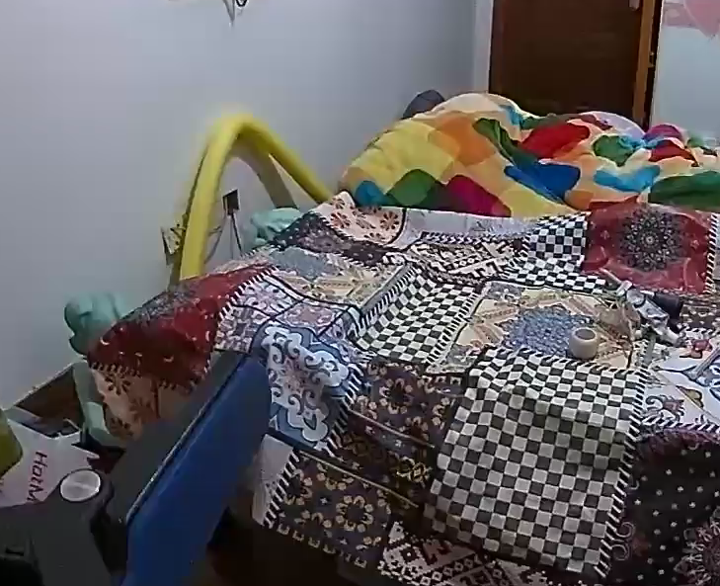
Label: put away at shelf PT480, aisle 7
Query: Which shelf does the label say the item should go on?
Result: The label says it should go on shelf PT480.
Query: From where the camera sits, does the bed at pixel x=522, y=300 lie nearer than the colourful blanket at pixel x=522, y=162? Return a boolean.
Result: true
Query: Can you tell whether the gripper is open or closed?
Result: No, can't tell from this view
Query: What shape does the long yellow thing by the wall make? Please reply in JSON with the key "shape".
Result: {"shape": "arch"}
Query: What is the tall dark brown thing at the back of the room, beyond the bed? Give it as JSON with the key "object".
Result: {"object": "door"}
